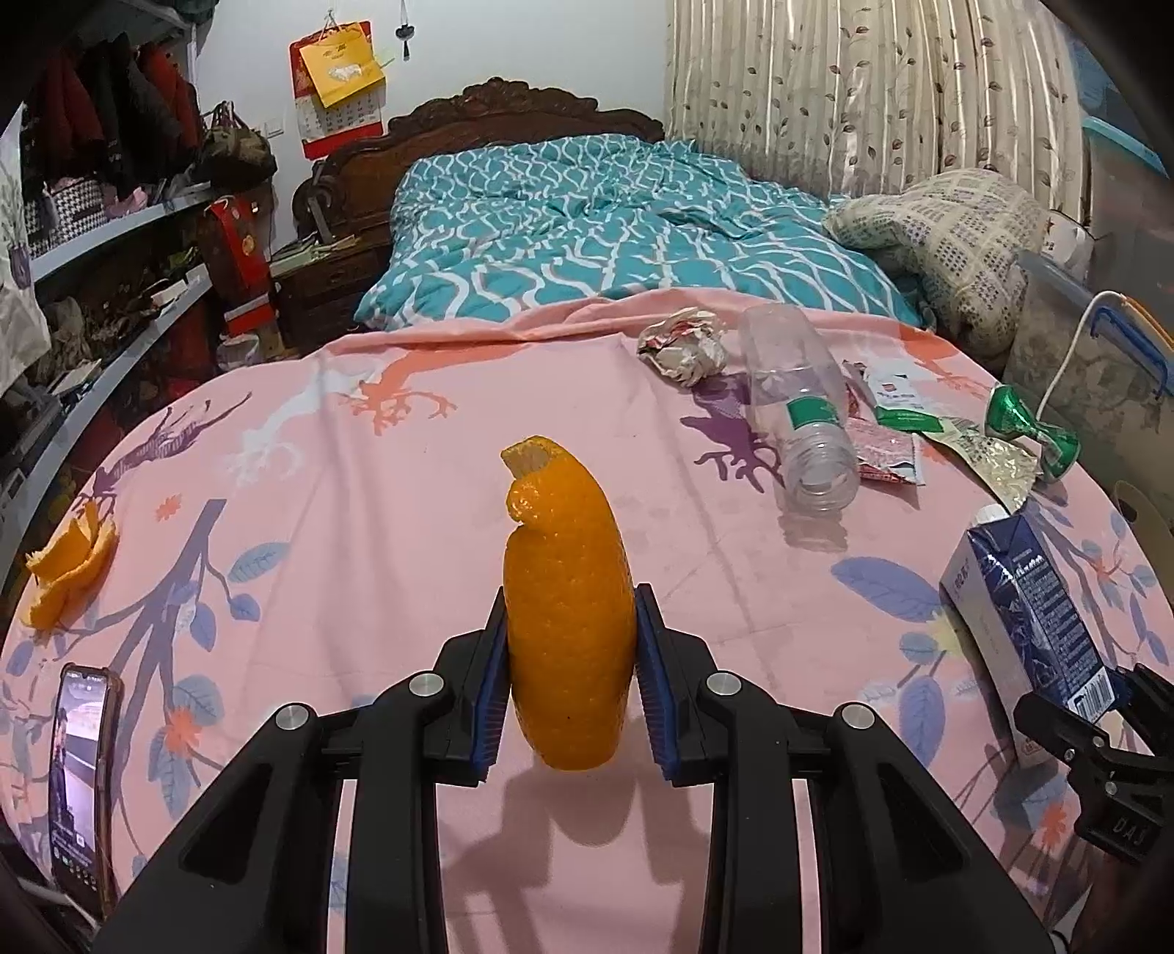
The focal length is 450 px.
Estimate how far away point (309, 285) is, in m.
1.367
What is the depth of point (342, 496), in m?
0.248
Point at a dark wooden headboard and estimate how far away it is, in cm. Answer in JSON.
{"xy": [356, 180], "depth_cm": 144.2}
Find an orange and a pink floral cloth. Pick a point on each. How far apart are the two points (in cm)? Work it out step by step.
Orange: pixel (569, 581), depth ≈ 9.1 cm
Pink floral cloth: pixel (312, 518), depth ≈ 23.5 cm
Offset in the image plane ≈ 15.5 cm
Depth offset = 23.5 - 9.1 = 14.4 cm
Straight-line distance = √(offset in the image plane² + depth offset²) = √(15.5² + 14.4²) = 21.2 cm
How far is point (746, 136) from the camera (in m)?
1.369
